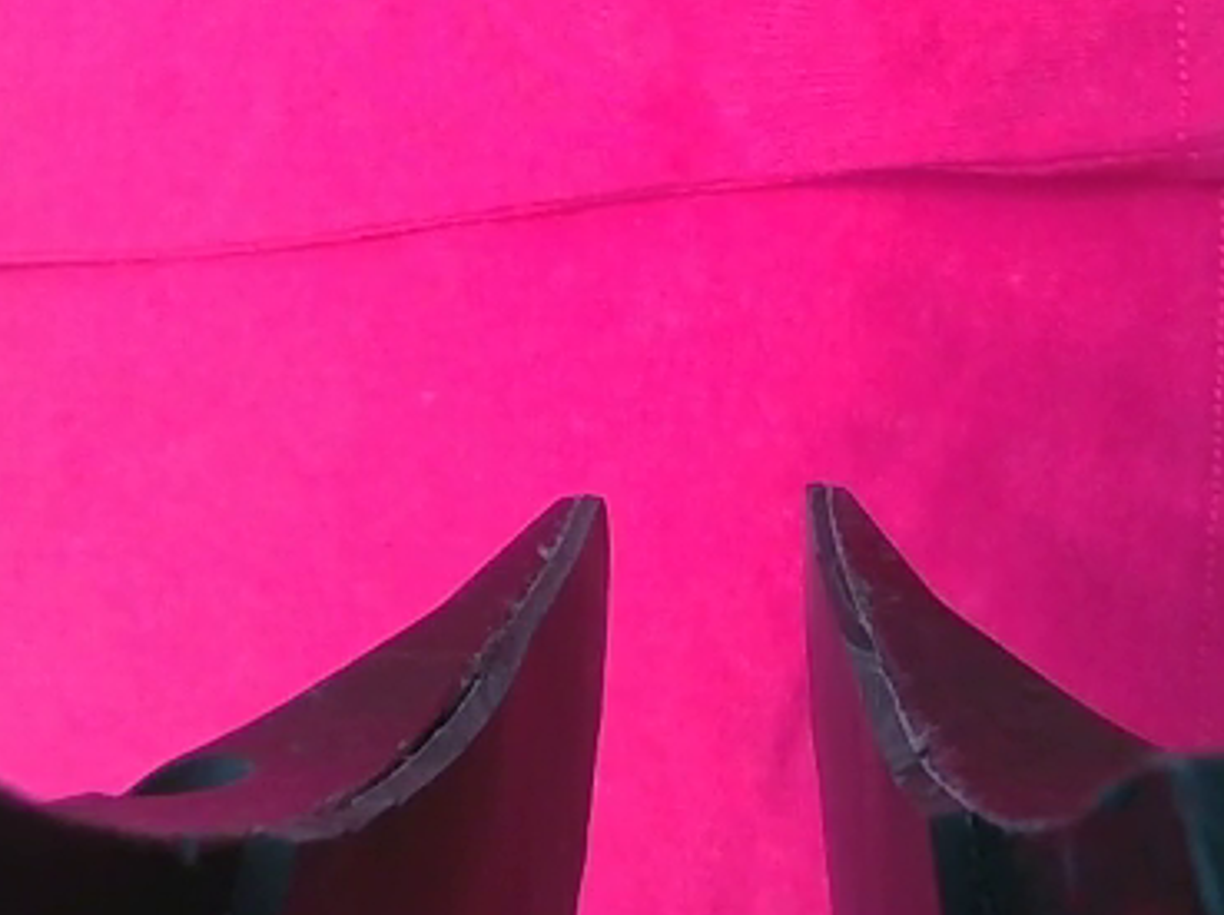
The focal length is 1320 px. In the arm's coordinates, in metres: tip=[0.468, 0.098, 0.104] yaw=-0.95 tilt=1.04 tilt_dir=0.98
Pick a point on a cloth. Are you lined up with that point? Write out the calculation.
Cloth: pixel (854, 71)
Spot straight below the gripper: (945, 485)
Gap right in the image: about -0.007 m
Gap up in the image: about 0.065 m
Image right, in the arm's axes = (cos(yaw), sin(yaw)) = (cos(-0.95), sin(-0.95)) = (0.582, -0.813)
Image up, in the arm's axes = (-sin(yaw), cos(yaw)) = (0.813, 0.582)
Move = gap right * image right + gap up * image up = -0.007 * (0.582, -0.813) + 0.065 * (0.813, 0.582) = (0.049, 0.044) m
Target = tip + move = (0.468, 0.098) + (0.049, 0.044) = (0.517, 0.142) m
Distance to move = sqrt(0.049^2 + 0.044^2) = 0.066 m
Lined up (within 0.02 m)? 0.066 >= 0.02, so no
